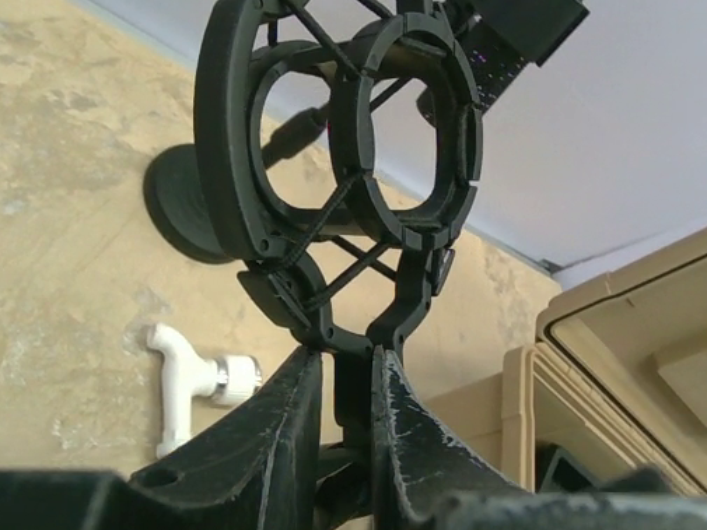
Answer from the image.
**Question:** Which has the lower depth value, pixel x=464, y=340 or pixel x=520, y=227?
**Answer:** pixel x=464, y=340

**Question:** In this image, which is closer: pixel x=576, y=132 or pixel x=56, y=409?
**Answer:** pixel x=56, y=409

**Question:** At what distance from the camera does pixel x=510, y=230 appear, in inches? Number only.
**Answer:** 36.5

